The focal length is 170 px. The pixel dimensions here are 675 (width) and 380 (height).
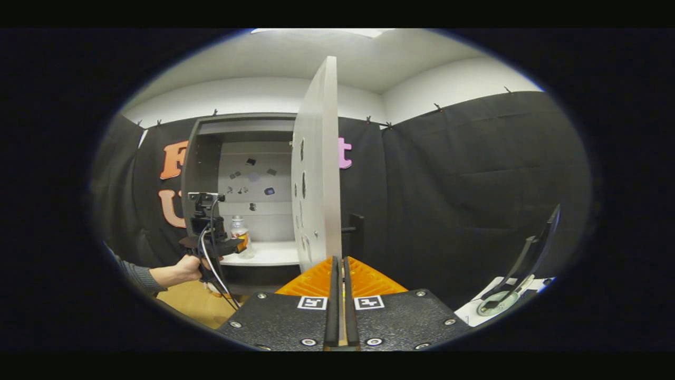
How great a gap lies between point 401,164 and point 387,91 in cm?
176.4

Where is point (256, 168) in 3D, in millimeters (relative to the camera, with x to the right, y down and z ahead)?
(-429, -152, 800)

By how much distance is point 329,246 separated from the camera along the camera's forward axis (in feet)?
0.483

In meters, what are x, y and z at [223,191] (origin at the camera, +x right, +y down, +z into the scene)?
(-0.589, -0.017, 0.718)

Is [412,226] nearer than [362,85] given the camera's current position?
Yes

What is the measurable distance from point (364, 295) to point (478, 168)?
3.895ft

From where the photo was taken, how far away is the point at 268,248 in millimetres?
711

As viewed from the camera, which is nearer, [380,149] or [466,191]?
[466,191]

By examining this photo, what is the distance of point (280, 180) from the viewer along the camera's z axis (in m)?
0.851

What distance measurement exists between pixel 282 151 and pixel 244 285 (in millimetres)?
814

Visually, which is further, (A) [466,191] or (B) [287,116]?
(A) [466,191]

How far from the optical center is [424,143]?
1169mm

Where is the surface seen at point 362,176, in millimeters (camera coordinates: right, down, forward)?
(186, -163, 1307)

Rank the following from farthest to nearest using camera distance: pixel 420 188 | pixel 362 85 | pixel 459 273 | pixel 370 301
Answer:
1. pixel 362 85
2. pixel 420 188
3. pixel 459 273
4. pixel 370 301

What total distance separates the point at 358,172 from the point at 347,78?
5.922ft

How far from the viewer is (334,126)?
151mm

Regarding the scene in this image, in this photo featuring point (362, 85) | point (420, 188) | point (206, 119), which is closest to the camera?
point (206, 119)

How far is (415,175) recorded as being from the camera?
123.4 cm

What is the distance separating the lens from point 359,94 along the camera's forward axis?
216.9 centimetres

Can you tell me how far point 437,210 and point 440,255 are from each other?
0.382 m

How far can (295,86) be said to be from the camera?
63.83 inches

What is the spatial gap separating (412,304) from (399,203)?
4.454ft

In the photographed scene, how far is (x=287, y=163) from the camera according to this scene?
86.8 cm
